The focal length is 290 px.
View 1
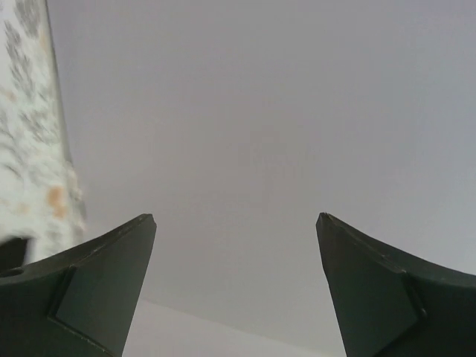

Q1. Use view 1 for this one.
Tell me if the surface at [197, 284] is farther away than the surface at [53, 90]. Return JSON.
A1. {"estimate": true}

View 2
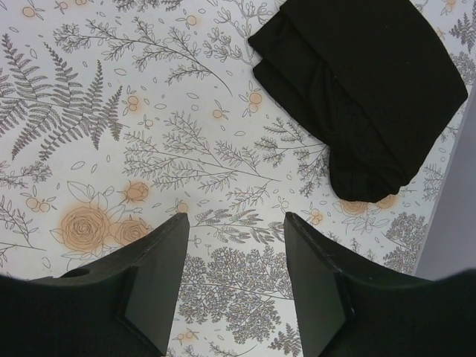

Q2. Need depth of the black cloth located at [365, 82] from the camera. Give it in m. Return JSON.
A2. {"estimate_m": 0.298}

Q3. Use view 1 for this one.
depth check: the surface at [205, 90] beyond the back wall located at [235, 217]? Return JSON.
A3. {"estimate": false}

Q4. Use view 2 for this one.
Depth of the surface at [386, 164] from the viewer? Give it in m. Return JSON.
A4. {"estimate_m": 0.305}

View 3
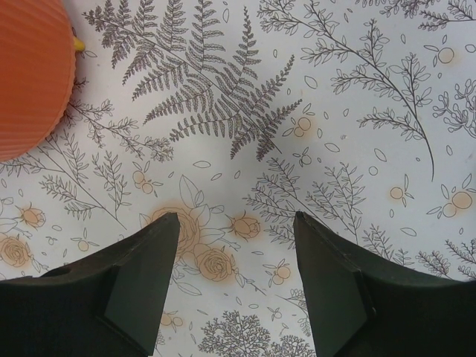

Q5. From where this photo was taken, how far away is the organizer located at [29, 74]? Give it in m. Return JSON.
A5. {"estimate_m": 0.150}

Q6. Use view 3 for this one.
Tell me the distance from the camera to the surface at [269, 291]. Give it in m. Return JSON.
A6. {"estimate_m": 0.222}

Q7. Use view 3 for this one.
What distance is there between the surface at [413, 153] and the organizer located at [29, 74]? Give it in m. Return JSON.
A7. {"estimate_m": 0.230}

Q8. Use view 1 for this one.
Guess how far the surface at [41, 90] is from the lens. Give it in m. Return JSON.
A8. {"estimate_m": 0.448}

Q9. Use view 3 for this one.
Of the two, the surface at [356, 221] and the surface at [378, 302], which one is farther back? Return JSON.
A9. {"estimate": "surface at [356, 221]"}

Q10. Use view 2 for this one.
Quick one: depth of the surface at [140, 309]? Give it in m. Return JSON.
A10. {"estimate_m": 0.078}

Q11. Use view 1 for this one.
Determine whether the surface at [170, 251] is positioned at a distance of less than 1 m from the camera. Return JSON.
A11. {"estimate": true}

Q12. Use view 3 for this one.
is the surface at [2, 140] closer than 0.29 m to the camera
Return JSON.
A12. {"estimate": true}

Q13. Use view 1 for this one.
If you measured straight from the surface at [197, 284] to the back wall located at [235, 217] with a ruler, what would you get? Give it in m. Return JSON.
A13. {"estimate_m": 0.221}

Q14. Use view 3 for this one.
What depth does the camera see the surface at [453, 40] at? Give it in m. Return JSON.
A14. {"estimate_m": 0.175}

